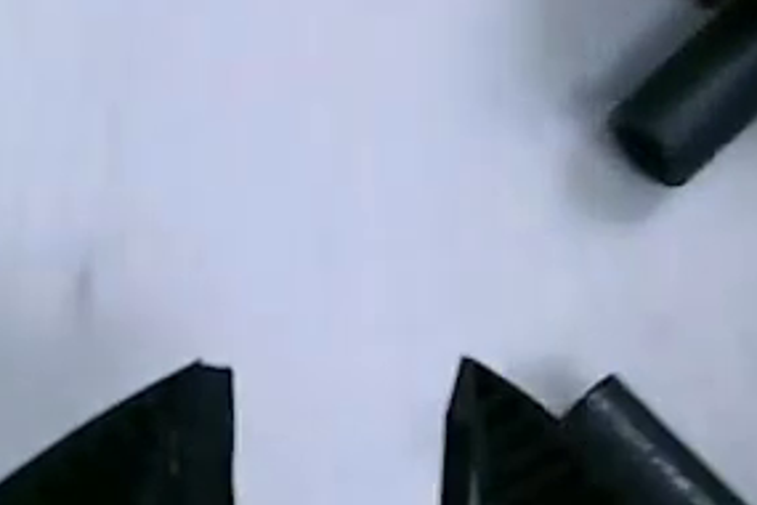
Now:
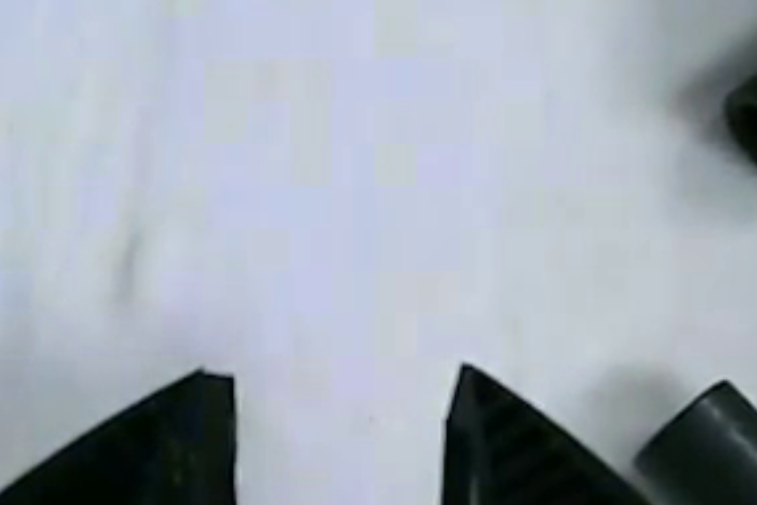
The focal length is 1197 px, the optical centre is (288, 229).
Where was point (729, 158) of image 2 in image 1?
[613, 164]
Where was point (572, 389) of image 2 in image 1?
hidden
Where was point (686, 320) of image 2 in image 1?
[577, 316]
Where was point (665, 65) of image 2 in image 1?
[554, 77]
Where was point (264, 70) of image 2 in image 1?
[188, 94]
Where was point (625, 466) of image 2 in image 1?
hidden
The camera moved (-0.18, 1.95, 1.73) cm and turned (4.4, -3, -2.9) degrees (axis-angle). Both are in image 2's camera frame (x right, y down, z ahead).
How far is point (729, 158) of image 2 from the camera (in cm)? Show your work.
Same point in image 1: (613, 164)
Lens distortion: small
Corrected for the turn = (613, 164) rotated by (-4.4, 3, 2.9) degrees = (682, 274)
Shift in y = 274 − 158 = 116 px
Pixels from centre = 274 − 229 = 45 px
Depth = (focal length × move down − pixels from centre × move ahead) / shift = (1197 × 1.95 − 45 × 1.73) / 116 = (2334.15 − 77.85) / 116 = 2256.3 / 116 = 19.5 cm
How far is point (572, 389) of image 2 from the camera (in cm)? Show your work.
Same point in image 1: hidden, so can't triangulate
Depth by eye ≈ 18.2 cm
